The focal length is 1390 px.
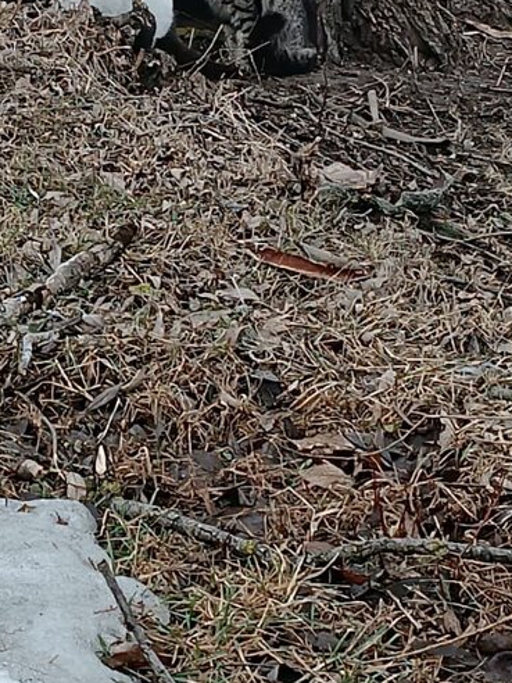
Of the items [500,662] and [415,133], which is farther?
[415,133]

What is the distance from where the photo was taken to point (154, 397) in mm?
2638

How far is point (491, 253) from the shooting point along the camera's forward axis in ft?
11.2

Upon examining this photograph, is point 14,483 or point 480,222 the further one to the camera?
point 480,222

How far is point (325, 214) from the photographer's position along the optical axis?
331 cm

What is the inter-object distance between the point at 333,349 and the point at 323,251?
380 mm

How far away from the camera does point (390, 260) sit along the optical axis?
315cm

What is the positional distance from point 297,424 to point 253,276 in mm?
487

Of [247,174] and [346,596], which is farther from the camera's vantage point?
[247,174]

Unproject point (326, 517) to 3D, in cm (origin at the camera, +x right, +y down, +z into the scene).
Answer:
(12, 30, 245)

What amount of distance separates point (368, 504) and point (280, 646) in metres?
0.36

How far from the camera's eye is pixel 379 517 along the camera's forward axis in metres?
2.47

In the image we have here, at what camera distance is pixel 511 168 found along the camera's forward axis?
383cm

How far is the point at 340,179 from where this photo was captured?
11.4 ft

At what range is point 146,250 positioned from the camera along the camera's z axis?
3005 mm

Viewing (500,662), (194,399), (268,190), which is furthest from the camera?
(268,190)

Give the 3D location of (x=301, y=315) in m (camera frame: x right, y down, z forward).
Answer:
(0.09, -0.05, 2.88)

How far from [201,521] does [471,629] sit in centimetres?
49

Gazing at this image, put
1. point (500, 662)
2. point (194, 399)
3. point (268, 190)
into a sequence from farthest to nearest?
1. point (268, 190)
2. point (194, 399)
3. point (500, 662)

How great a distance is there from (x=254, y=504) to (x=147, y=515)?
0.20 metres

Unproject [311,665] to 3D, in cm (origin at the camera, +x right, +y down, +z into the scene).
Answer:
(8, 49, 218)

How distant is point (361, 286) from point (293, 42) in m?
1.34

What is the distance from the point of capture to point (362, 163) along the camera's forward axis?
3632 millimetres
